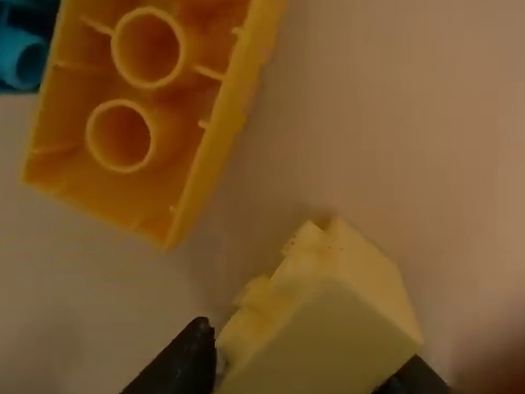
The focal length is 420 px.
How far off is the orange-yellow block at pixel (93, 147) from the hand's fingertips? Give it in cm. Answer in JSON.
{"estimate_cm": 6}
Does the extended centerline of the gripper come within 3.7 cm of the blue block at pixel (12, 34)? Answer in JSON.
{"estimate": false}
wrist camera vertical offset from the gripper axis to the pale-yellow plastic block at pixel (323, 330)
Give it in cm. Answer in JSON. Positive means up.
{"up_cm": 2}
